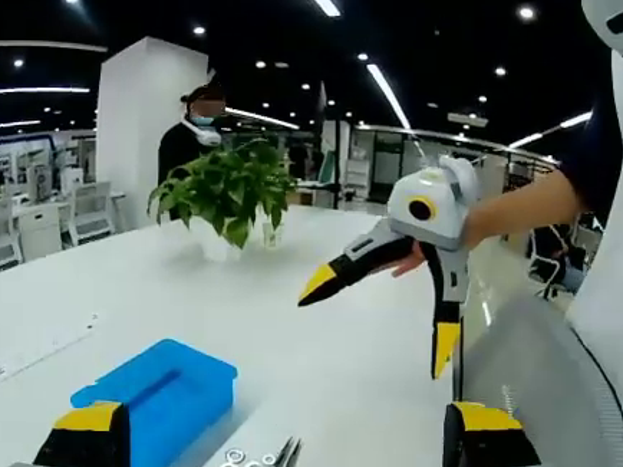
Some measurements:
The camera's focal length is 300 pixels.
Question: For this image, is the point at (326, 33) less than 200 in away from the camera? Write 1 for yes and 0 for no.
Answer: 1

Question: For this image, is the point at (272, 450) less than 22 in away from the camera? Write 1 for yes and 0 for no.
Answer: 1

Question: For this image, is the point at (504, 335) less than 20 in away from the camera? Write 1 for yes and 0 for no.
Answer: 1

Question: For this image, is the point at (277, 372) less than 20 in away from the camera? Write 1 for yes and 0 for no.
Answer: 1

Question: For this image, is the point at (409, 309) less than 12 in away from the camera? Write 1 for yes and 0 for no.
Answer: 0

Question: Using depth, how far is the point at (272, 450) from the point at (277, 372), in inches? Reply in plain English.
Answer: The distance separating the point at (272, 450) and the point at (277, 372) is roughly 5.2 in.

